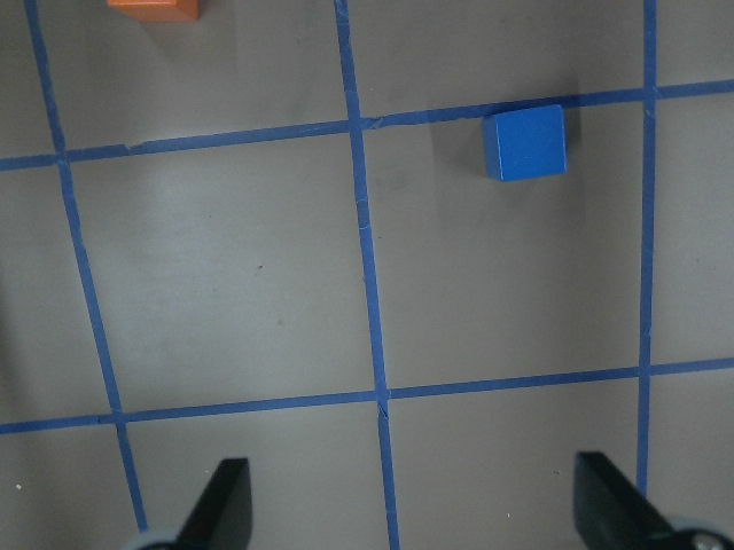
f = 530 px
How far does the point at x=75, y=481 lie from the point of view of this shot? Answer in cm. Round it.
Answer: Roughly 51 centimetres.
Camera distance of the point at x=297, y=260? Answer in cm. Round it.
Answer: Maybe 46 centimetres.
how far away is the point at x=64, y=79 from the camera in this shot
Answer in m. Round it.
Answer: 0.43 metres.
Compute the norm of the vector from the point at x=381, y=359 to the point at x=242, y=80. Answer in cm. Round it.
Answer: Looks like 26 centimetres.
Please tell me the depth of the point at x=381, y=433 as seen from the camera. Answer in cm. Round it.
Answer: 50 centimetres or so.
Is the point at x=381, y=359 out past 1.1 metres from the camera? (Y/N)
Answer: N
